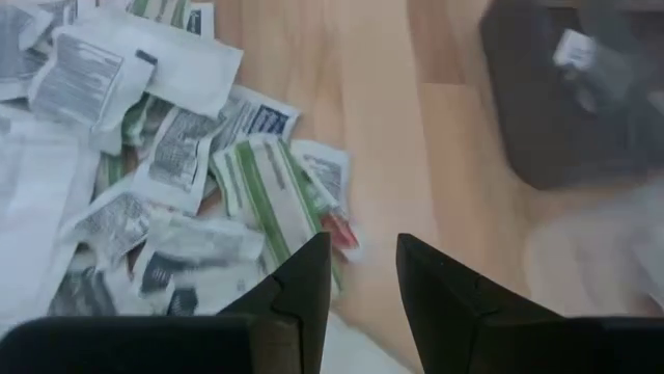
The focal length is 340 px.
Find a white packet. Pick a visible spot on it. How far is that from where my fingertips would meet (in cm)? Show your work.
Where the fingertips would meet: at (365, 245), depth ~ 10.9 cm
White packet: at (171, 175), depth ~ 14.9 cm
Forward = object depth - fingertip depth = 14.9 - 10.9 = 4.0 cm
Right of the fingertips ~ -8.2 cm
Down from the fingertips ~ -2.4 cm
Distance = sqrt(forward**2 + right**2 + down**2) = sqrt(4.0**2 + (-8.2)**2 + (-2.4)**2) = 9.4 cm
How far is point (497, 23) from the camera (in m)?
0.20
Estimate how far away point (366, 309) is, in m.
0.15
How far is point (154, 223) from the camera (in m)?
0.14
